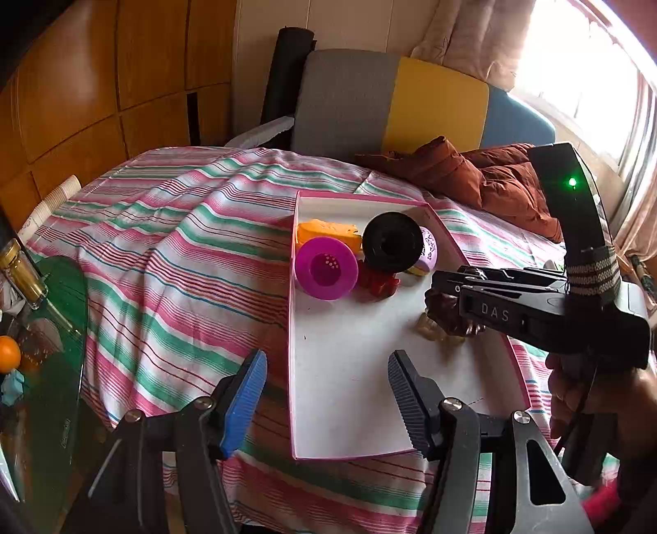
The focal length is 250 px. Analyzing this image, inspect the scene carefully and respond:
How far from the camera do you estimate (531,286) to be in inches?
4.61

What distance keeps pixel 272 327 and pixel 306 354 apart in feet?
0.129

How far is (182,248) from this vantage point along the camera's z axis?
0.882 feet

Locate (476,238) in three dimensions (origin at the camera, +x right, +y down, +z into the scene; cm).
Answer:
(22.5, -7.2, 32.7)

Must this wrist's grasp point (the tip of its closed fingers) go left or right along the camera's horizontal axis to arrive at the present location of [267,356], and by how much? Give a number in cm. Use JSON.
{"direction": "left", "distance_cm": 4.6}

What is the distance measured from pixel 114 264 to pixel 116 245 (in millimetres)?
42

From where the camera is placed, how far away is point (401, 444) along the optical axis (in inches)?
5.87

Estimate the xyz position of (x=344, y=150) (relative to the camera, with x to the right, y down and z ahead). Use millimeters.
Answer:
(73, -553, 913)

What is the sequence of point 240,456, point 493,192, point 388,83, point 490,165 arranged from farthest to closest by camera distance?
point 388,83 → point 490,165 → point 493,192 → point 240,456

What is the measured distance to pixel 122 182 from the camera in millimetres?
413

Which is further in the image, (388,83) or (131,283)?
(388,83)

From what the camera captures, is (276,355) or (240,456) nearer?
(240,456)

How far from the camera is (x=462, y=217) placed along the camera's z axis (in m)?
0.365

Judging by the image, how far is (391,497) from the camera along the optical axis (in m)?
0.122

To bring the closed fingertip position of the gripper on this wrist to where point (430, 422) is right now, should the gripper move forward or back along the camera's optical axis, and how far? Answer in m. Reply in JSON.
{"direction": "back", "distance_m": 0.062}

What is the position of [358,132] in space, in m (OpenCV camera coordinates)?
(0.126, -0.609, 0.853)

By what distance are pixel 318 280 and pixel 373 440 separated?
14.1 cm

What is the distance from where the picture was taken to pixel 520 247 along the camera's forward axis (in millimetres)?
366

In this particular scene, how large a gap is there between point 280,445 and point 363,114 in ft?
3.390

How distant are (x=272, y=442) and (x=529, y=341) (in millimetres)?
164

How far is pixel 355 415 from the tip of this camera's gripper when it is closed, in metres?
0.069

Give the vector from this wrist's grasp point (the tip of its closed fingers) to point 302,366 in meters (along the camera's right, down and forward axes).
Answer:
(-0.018, 0.026, 0.055)

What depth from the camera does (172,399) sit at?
0.152 metres

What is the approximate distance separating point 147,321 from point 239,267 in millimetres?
114

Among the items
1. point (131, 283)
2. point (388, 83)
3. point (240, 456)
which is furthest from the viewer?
point (388, 83)

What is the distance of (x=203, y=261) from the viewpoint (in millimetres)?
259

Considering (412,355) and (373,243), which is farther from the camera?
(373,243)
